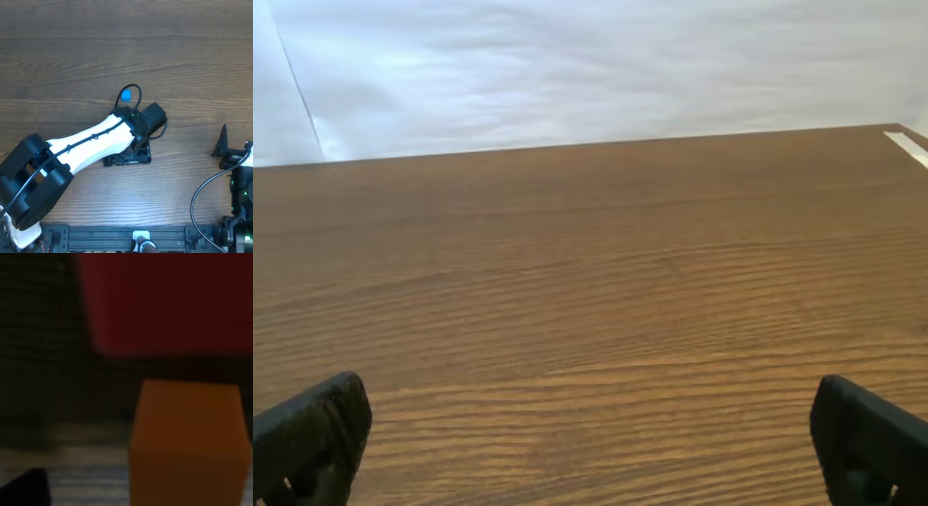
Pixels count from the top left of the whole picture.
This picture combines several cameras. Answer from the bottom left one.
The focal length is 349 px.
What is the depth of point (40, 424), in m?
0.103
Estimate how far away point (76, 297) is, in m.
0.084
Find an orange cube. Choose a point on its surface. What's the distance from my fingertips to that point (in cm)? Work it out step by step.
Where the fingertips would meet: at (179, 492), depth ≈ 9.6 cm
Orange cube: at (188, 455), depth ≈ 7.1 cm
Forward = object depth − fingertip depth = 7.1 − 9.6 = -2.5 cm
Right of the fingertips ≈ 0.2 cm
Down from the fingertips ≈ -1.7 cm
Straight-line distance = √(forward² + right² + down²) = √((-2.5)² + 0.2² + (-1.7)²) = 3.0 cm
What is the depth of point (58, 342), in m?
0.090
